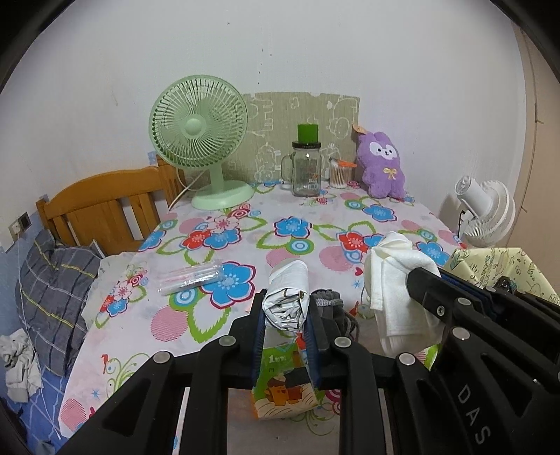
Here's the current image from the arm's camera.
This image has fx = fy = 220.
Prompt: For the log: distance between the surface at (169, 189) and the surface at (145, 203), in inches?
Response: 5 in

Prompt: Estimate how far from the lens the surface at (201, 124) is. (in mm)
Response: 353 mm

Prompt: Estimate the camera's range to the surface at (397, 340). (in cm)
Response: 11 cm

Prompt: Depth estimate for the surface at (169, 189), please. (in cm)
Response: 61 cm

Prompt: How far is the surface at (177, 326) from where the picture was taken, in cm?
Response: 24 cm

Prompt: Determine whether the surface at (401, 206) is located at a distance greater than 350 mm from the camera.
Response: Yep

